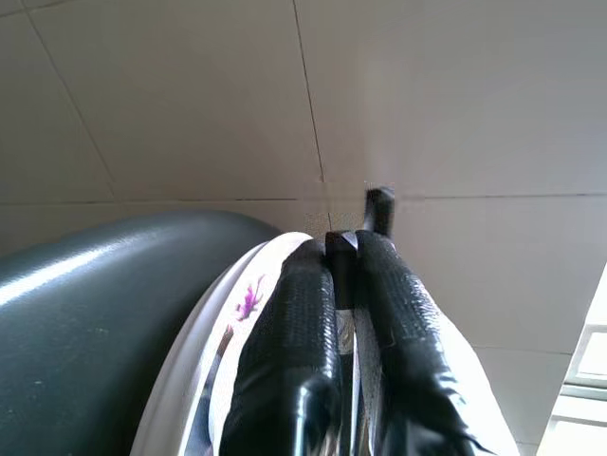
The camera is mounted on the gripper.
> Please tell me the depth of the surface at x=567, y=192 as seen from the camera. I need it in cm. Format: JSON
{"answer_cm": 30}
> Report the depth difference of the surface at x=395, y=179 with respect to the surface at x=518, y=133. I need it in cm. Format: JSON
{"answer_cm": 5}
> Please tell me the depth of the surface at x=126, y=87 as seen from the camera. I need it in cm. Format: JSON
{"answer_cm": 36}
